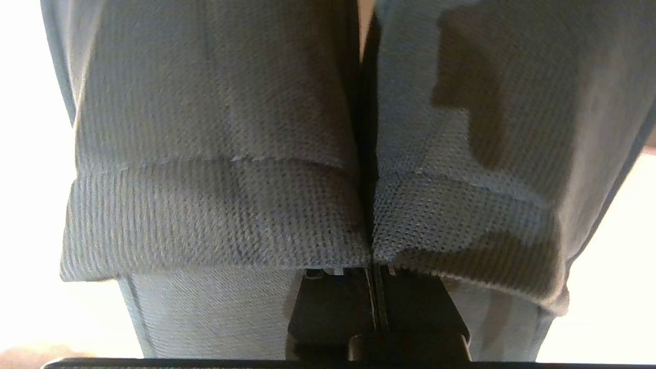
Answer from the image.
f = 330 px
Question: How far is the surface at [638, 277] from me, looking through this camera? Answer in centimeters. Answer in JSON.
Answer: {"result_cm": 30.1}

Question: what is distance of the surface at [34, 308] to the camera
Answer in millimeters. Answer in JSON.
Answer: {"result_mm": 425}

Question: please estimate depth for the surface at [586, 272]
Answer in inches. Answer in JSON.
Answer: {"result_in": 12.1}

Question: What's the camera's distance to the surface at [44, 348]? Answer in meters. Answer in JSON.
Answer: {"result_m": 0.441}

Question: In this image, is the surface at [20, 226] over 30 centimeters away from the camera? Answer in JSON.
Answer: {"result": true}

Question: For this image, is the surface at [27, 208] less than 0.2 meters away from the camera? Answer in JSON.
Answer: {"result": false}

